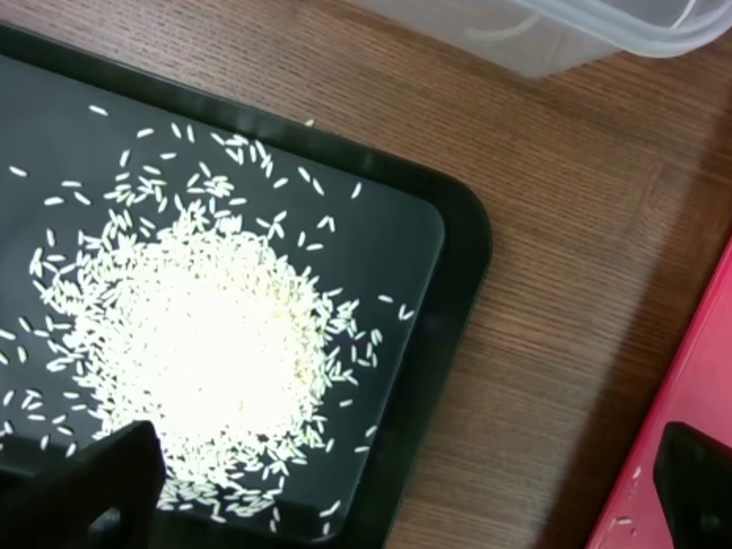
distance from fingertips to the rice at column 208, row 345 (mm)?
About 144mm.
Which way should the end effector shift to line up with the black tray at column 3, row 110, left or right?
Should be left.
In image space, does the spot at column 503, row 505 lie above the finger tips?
No.
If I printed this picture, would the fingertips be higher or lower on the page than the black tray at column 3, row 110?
The fingertips are lower in the picture.
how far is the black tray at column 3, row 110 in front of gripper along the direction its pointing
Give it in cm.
12.5cm in the pointing direction.
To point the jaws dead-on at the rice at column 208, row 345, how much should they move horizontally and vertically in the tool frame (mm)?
You'd move 84mm to the left and 50mm down.
